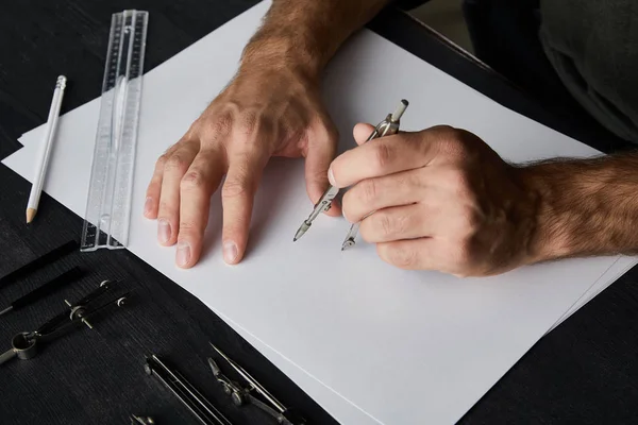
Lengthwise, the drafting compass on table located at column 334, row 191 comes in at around 5.6 inches.
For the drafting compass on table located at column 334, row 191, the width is 1.5 inches.
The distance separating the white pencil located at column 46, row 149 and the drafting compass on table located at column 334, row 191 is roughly 11.2 inches.
